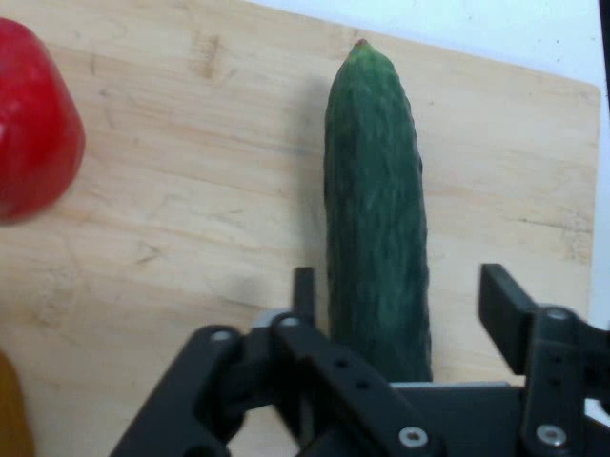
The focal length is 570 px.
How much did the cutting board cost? Can't tell from the photo.
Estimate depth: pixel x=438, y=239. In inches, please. 10.1 in
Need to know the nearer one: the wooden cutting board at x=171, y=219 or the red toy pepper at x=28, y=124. the red toy pepper
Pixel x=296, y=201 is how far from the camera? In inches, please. 10.0 in
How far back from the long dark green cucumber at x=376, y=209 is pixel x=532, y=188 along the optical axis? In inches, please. 2.6 in
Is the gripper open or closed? It's open.
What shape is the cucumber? It is long and roughly cylindrical, with a tapered end.
